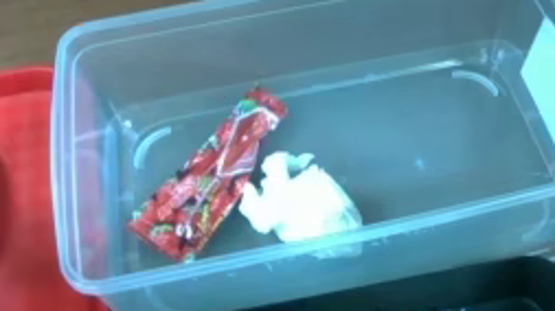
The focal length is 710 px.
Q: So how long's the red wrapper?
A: In the real world, the longest dimension of the red wrapper is about 12.8 centimeters.
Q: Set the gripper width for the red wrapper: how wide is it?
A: Edge to edge, the red wrapper spans 4.1 centimeters.
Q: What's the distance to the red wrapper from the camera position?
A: The red wrapper is at a depth of 45.8 centimeters.
